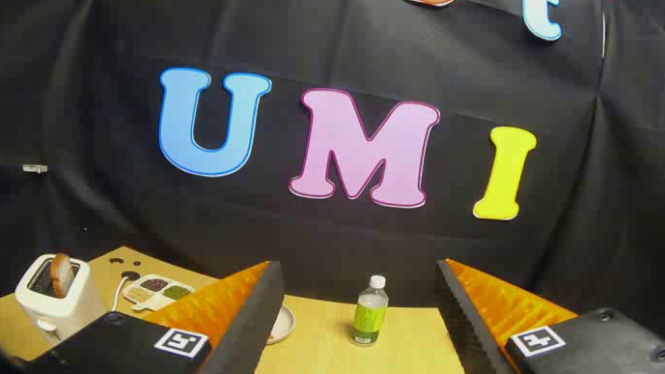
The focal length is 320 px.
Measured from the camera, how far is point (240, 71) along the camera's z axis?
788 millimetres

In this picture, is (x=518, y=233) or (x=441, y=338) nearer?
(x=441, y=338)

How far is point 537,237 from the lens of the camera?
2.782ft

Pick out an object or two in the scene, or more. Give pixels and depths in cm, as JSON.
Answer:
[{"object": "counter", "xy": [405, 366], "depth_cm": 55.2}]

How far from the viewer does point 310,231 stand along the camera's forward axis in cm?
85.4

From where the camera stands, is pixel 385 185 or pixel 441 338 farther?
pixel 385 185

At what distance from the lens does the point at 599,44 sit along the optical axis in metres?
0.704

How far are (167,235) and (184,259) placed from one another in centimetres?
10.1

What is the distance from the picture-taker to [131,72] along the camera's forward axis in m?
0.810

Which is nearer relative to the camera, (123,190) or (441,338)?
(441,338)

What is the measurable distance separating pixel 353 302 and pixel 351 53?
0.812m

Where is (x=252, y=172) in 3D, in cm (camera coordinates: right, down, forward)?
(-21.6, -4.0, 83.4)

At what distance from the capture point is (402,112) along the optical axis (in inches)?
30.56

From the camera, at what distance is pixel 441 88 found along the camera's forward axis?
2.517 feet

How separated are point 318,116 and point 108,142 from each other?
2.385 feet

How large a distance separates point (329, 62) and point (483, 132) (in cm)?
47.4

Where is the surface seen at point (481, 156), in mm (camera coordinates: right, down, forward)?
(406, -87, 797)

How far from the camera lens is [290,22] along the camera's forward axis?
0.756 metres
